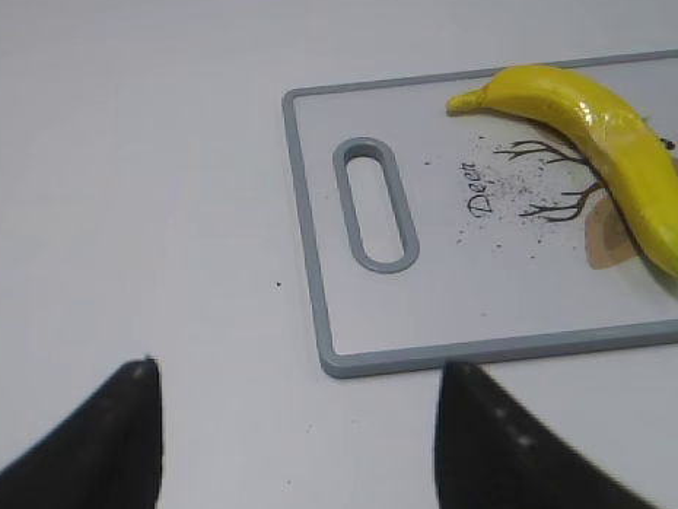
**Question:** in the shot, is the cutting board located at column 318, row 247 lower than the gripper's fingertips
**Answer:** no

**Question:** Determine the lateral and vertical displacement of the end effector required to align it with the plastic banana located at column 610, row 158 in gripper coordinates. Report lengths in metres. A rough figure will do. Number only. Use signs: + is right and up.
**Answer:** [+0.19, -0.04]

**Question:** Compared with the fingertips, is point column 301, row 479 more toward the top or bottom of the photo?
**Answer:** bottom

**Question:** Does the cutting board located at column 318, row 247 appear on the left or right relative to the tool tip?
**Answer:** right

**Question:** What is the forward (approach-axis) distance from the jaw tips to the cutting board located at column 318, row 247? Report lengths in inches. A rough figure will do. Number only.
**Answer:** 12

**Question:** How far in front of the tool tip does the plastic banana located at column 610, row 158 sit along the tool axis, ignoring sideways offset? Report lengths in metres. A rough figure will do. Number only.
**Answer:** 0.32

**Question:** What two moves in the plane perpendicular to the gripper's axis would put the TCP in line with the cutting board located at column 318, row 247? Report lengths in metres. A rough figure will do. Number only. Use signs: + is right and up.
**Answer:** [+0.02, -0.09]

